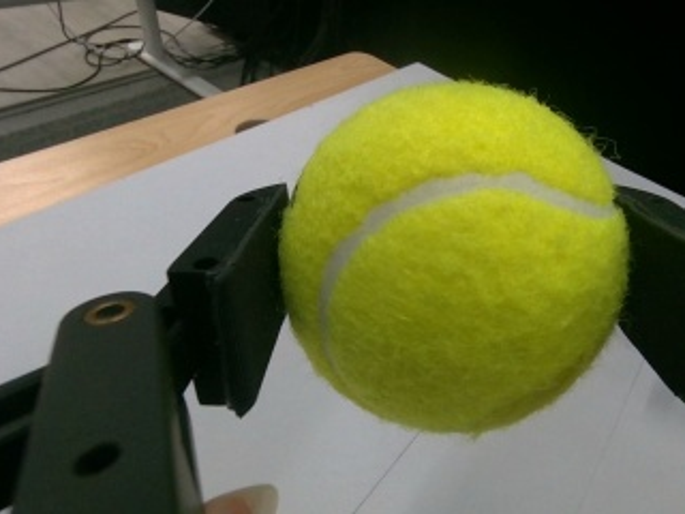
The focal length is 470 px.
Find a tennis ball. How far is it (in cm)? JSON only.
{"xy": [454, 234], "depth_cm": 7.4}
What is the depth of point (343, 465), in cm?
24.5
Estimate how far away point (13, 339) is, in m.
0.260
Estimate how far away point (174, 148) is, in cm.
44.6
